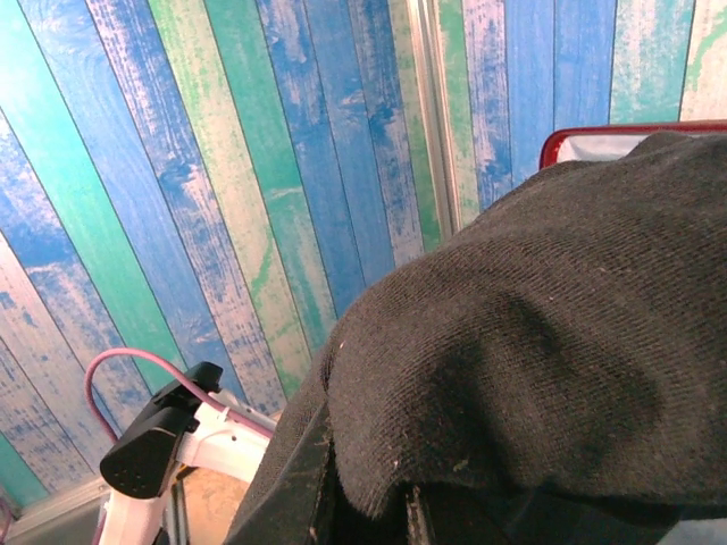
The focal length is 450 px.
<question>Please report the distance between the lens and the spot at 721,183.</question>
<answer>8.5 cm.</answer>
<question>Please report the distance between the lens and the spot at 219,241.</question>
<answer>83.2 cm.</answer>
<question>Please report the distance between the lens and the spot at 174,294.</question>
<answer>82.9 cm.</answer>
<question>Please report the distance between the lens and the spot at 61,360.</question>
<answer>78.6 cm.</answer>
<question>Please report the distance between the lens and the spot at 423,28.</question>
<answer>84.2 cm.</answer>
